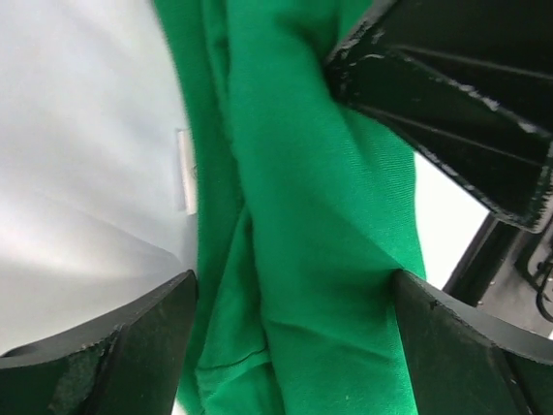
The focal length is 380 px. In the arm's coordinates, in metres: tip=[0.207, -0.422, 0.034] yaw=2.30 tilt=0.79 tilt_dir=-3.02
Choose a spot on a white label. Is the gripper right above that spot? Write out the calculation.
White label: at (185, 170)
Going straight down, the gripper lands at: (293, 280)
Offset right in the image ≈ -0.033 m
Offset up in the image ≈ 0.043 m
Image right, in the arm's axes = (cos(yaw), sin(yaw)) = (cos(2.30), sin(2.30)) = (-0.666, 0.746)
Image up, in the arm's axes = (-sin(yaw), cos(yaw)) = (-0.746, -0.666)
Move = offset right × image right + offset up × image up = -0.033 × (-0.666, 0.746) + 0.043 × (-0.746, -0.666) = (-0.010, -0.053) m
Goal = tip + move = (0.207, -0.422) + (-0.010, -0.053) = (0.197, -0.475) m
Distance to move = √((-0.010)² + (-0.053)²) = 0.054 m
Lined up (within 0.02 m)? 0.054 ≥ 0.02, so no
